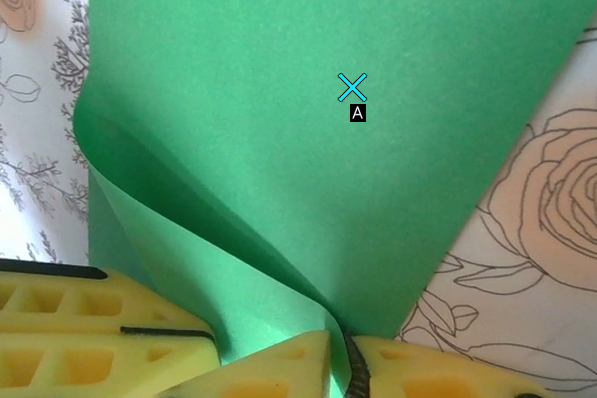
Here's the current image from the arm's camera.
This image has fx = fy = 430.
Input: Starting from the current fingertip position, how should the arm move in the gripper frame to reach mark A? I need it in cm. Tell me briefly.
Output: 0.0 centimeters to the right, 5.7 centimeters up and 0.1 centimeters back.
